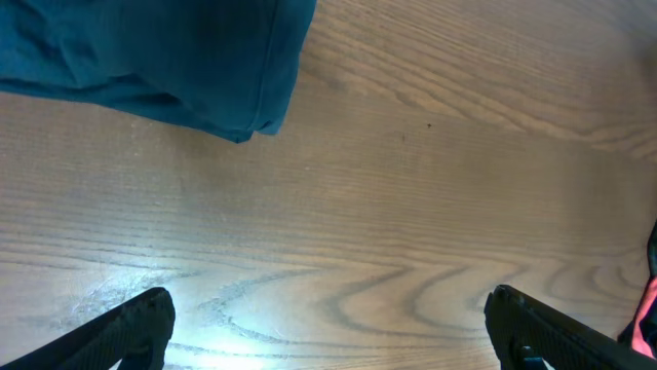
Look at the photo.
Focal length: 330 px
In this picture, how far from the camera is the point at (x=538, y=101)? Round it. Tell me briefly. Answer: 45 cm, roughly.
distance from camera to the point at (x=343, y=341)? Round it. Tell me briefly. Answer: Around 35 cm.
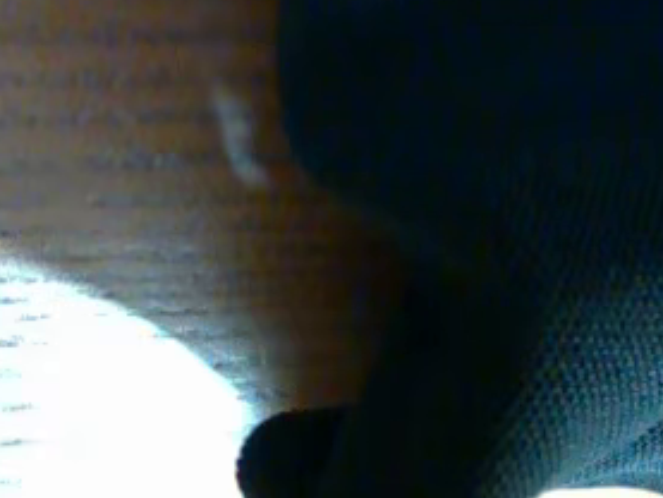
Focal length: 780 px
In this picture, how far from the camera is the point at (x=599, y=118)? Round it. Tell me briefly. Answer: 8 cm, roughly.
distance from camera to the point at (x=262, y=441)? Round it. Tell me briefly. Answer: Around 10 cm.
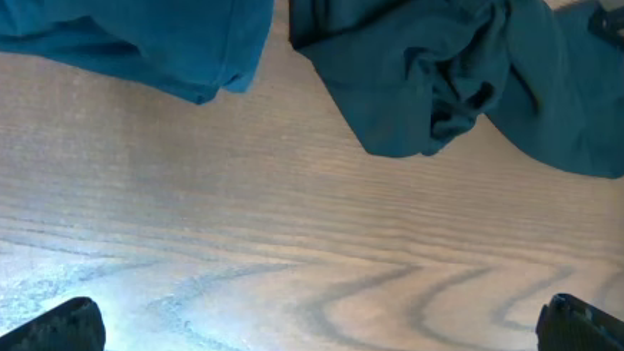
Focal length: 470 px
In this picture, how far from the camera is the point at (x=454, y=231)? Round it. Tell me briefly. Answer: 43 cm, roughly.
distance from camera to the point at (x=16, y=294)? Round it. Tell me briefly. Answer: Around 31 cm.
